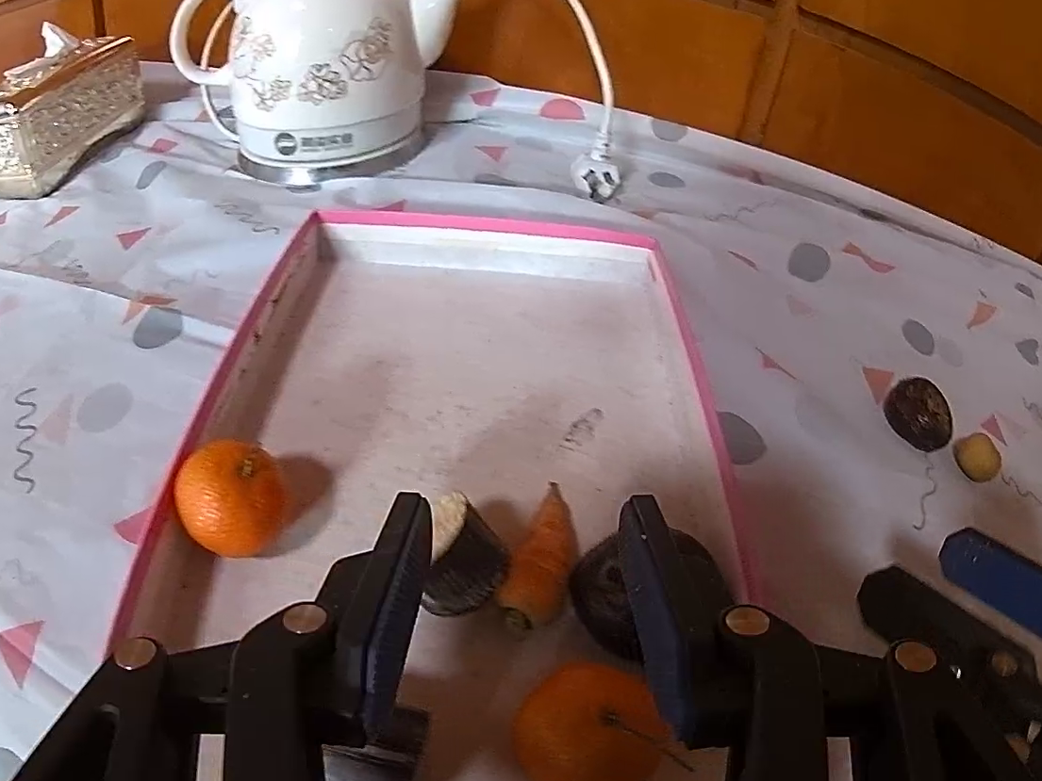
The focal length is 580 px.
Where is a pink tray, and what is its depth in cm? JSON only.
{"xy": [512, 358], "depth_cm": 25.9}
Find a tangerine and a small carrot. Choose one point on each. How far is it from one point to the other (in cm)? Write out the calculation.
Tangerine: at (586, 730), depth: about 11.8 cm
Small carrot: at (541, 561), depth: about 17.0 cm
Offset in the image plane: about 2.9 cm
Depth offset = 17.0 - 11.8 = 5.2 cm
Straight-line distance = sqrt(offset in the image plane^2 + depth offset^2) = sqrt(2.9^2 + 5.2^2) = 6.0 cm
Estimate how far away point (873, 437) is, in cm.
25.7
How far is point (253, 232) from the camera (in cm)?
30.8
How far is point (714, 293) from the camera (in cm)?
31.5
